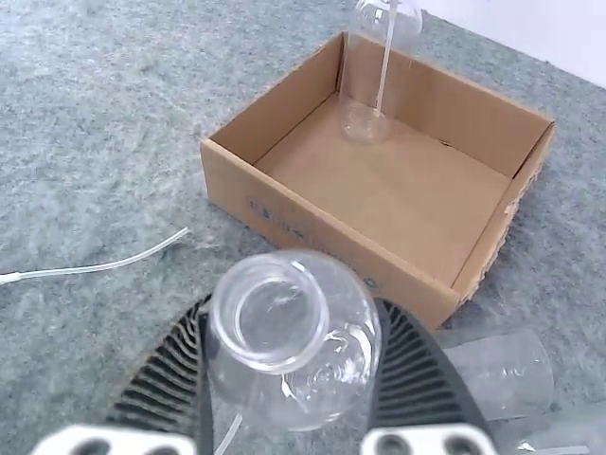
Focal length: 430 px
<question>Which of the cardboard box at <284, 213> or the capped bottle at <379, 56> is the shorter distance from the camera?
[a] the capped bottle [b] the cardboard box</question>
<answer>b</answer>
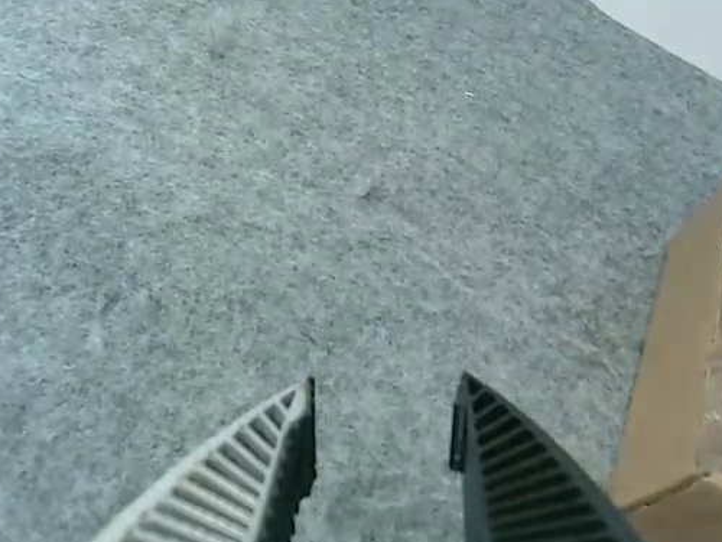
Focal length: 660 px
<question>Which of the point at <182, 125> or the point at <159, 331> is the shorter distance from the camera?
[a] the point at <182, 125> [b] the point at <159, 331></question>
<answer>b</answer>
